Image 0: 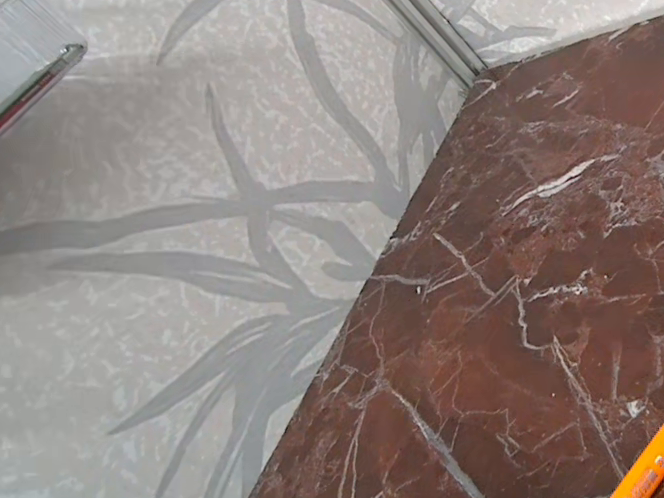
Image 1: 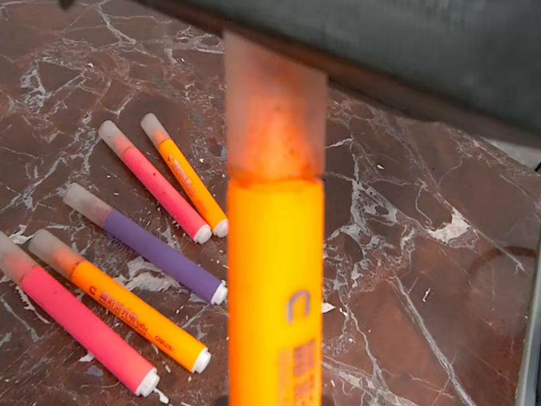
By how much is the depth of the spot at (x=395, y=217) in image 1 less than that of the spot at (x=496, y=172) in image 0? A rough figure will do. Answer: 9 in
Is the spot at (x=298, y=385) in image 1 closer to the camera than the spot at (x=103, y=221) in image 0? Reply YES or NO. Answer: YES
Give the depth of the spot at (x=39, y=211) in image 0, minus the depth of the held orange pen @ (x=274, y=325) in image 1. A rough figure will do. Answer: 23 in
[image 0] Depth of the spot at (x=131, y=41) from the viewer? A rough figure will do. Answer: 27 in
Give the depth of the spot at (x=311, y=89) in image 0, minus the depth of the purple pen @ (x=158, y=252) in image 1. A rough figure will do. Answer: 18 in
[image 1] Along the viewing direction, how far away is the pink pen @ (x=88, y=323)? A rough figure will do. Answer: 10 in
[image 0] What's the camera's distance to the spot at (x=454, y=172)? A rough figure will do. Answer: 28 in
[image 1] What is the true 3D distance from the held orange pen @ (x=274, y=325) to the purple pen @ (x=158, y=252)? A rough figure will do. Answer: 10 in
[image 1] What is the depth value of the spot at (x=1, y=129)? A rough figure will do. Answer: 14 in
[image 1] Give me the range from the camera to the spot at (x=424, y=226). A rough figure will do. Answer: 17 in
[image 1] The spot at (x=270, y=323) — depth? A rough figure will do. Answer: 3 in
